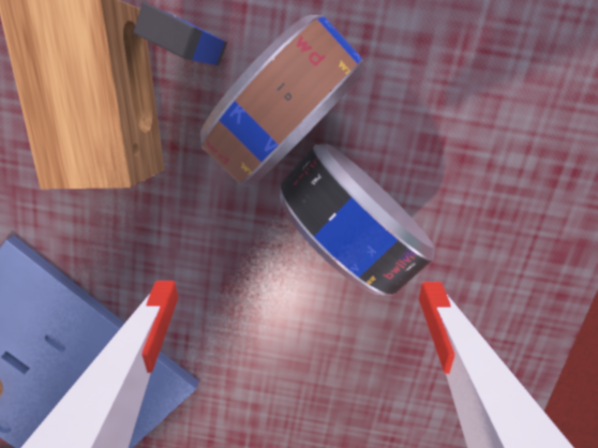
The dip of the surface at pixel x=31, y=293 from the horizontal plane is 0 deg.
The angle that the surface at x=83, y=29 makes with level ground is 0 deg.
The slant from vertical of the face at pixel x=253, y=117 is 81 deg.
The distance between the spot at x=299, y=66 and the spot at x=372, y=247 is 8 centimetres.
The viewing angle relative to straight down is 18 deg.
